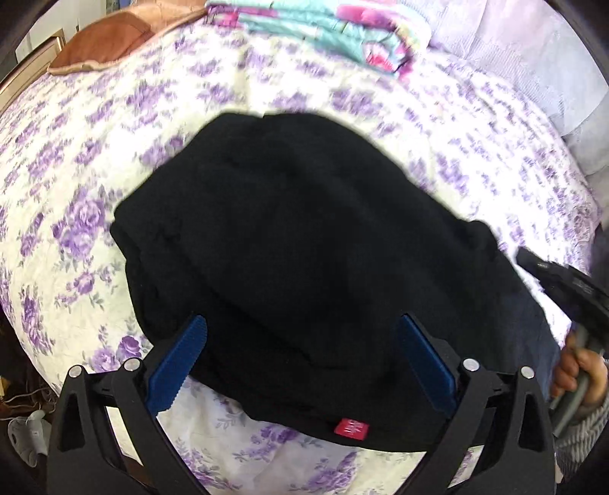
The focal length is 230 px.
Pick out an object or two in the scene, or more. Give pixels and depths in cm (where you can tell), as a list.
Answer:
- small red label (351, 427): 9.9 cm
- bed (75, 160)
- pants (305, 247): 12.0 cm
- folded floral blanket (342, 34)
- grey knitted sleeve (585, 438)
- brown cushion (110, 41)

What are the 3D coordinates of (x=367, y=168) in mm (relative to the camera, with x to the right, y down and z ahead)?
(42, -52, 138)

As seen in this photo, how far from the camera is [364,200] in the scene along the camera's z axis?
0.136 meters

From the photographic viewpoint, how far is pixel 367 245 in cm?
13.0

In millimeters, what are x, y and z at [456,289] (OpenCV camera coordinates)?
(124, 31, 155)

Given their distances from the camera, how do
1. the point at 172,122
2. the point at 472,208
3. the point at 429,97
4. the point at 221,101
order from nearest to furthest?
the point at 172,122, the point at 221,101, the point at 472,208, the point at 429,97

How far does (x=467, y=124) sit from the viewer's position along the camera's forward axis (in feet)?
1.100

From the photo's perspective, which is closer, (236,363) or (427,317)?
(236,363)

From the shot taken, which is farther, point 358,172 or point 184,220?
point 358,172

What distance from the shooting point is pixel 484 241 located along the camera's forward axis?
188 mm

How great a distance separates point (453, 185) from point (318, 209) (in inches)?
8.53

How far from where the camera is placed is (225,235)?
112mm

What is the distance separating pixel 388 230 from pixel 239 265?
92 millimetres

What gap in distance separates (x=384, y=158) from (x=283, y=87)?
6.58 inches

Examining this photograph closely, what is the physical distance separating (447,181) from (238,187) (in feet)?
0.802

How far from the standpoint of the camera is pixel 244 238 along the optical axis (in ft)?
0.373

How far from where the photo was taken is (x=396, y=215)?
0.472 ft

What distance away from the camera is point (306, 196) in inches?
4.88
